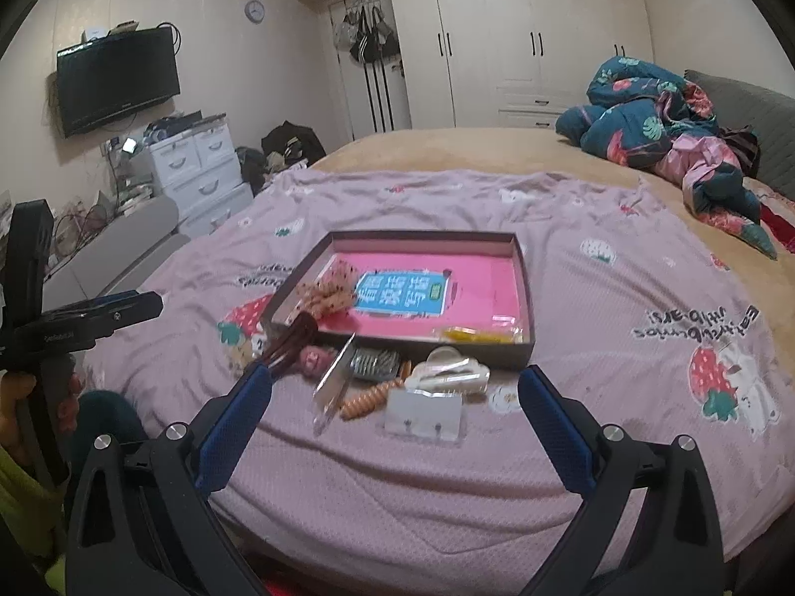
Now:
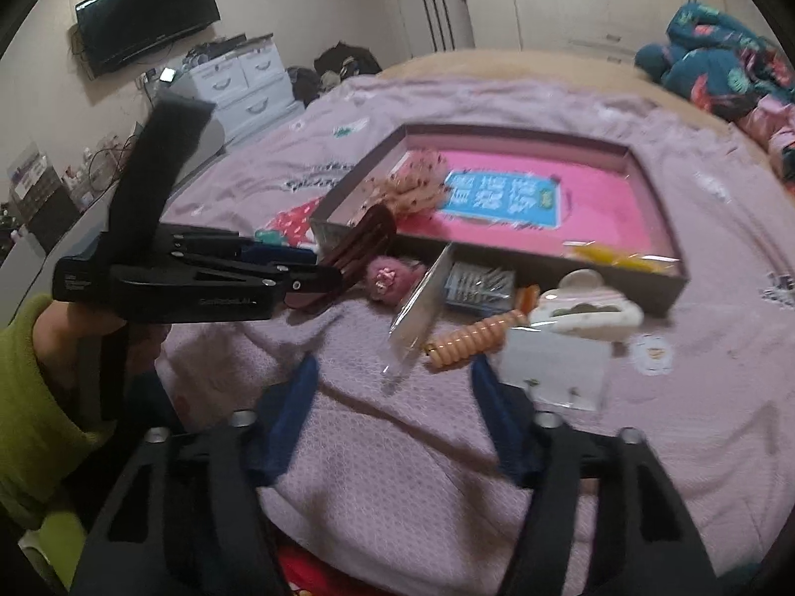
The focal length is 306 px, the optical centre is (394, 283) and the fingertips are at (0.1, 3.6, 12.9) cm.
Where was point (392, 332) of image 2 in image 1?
[315, 395]
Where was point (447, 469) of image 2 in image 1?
[357, 479]
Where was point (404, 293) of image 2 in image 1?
[324, 369]
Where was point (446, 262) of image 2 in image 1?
[350, 349]
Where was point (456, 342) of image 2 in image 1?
[358, 400]
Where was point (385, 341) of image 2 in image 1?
[312, 401]
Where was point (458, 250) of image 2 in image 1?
[358, 341]
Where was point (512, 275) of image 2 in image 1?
[395, 355]
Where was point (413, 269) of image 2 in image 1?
[329, 353]
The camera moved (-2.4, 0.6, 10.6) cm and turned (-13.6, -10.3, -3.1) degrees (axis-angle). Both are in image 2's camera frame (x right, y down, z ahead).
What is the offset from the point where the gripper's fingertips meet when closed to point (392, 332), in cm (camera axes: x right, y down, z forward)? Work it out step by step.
Match in image 1: (315, 395)
Lens distortion: too large to triangulate
Depth by eye ≈ 15.7 cm
Right of the camera = (x - centre x) × depth / focal length = (392 - 394) × 15.7 / 306 = -0.1 cm
Down from the camera = (y - centre y) × depth / focal length = (332 - 283) × 15.7 / 306 = 2.5 cm
From the fingertips = (right, down, depth) - fingertips = (-0.1, 2.5, 15.7) - (0.1, 3.6, 12.9) = (-0.2, -1.1, 2.8) cm
Between the fingers? no
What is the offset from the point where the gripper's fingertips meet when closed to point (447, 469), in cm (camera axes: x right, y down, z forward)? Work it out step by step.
Match in image 1: (357, 479)
Lens distortion: too large to triangulate
Depth by eye ≈ 13.5 cm
Right of the camera ≈ 2.7 cm
Down from the camera ≈ 9.6 cm
From the fingertips = (right, down, depth) - fingertips = (2.7, 9.6, 13.5) - (0.1, 3.6, 12.9) = (2.6, 6.0, 0.6) cm
Between the fingers? no
